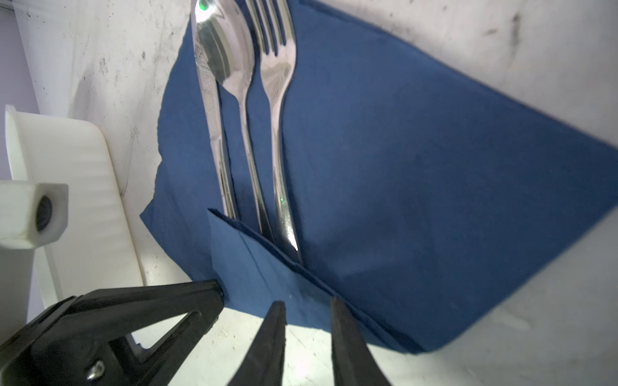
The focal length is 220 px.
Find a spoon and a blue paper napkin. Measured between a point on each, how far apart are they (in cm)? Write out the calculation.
Spoon: pixel (222, 28), depth ~ 10.5 cm
Blue paper napkin: pixel (445, 188), depth ~ 7.5 cm
Offset in the image plane ~ 11.5 cm
Depth offset = 10.5 - 7.5 = 3.0 cm
Total distance = sqrt(offset in the image plane**2 + depth offset**2) = sqrt(11.5**2 + 3.0**2) = 11.9 cm
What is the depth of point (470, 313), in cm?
7.5
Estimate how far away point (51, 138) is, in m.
0.216
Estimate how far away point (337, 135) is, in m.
0.093
